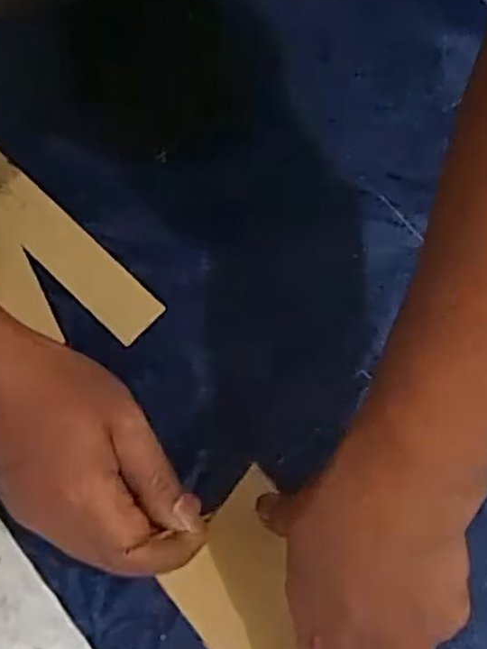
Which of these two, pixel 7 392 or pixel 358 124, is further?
pixel 358 124

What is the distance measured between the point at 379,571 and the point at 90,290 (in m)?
0.252

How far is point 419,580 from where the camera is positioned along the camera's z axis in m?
0.250

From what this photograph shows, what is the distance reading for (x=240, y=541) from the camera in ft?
1.209

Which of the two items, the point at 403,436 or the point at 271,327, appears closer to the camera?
the point at 403,436

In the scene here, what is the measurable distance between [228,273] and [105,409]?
14.1cm

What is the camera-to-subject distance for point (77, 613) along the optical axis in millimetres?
367

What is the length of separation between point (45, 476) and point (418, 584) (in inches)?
6.28

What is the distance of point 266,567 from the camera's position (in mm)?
363

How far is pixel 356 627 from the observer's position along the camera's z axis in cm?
26.7

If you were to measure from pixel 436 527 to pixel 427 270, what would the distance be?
0.301 feet

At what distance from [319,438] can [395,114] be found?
0.219 m

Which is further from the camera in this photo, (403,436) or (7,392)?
(7,392)

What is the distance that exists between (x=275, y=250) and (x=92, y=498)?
0.664 feet

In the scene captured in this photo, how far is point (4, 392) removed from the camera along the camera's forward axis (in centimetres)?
30.2

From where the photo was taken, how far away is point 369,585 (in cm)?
25.2

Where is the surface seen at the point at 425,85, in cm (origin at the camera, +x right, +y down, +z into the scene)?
(12.0, -15.5, 44.5)

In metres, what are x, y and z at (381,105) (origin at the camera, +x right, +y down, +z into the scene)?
(0.092, -0.143, 0.449)

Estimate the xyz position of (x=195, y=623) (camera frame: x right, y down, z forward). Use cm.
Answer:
(-2.4, 16.0, 35.7)

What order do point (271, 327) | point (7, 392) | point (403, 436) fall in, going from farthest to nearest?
point (271, 327) → point (7, 392) → point (403, 436)

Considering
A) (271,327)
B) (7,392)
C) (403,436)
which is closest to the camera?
(403,436)

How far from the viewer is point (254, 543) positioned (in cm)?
36.7

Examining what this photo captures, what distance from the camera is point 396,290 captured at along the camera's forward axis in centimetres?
40.4
